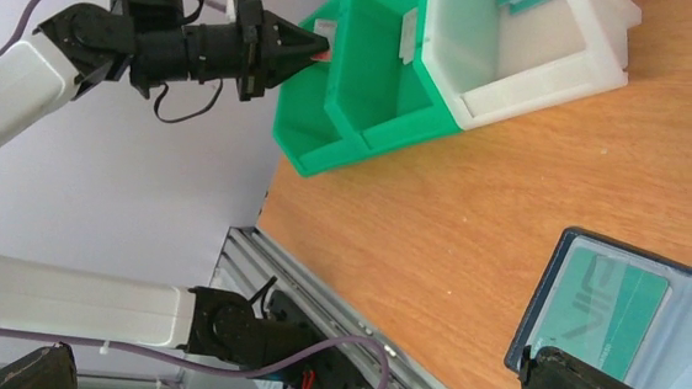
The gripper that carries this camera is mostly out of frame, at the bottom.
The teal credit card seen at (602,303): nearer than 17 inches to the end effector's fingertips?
Yep.

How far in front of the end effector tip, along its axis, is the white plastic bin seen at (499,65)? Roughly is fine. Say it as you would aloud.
Thirteen inches.

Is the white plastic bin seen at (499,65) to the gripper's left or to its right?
Right.

